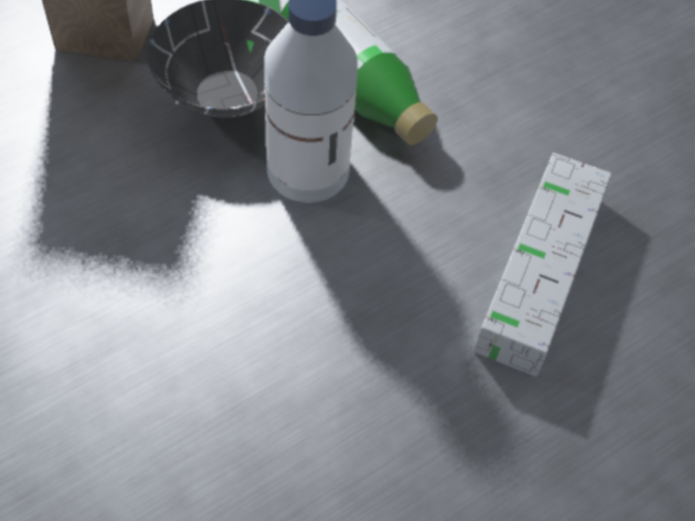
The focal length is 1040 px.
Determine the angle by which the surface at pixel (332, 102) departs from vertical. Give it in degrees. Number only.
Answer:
0
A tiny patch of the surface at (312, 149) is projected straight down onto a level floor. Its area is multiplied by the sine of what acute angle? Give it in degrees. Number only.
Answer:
0
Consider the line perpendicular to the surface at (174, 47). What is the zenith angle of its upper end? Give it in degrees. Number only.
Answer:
56
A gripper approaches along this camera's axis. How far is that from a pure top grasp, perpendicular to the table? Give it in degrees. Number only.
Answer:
32
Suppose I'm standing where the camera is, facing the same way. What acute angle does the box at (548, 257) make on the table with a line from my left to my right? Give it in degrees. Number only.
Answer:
67
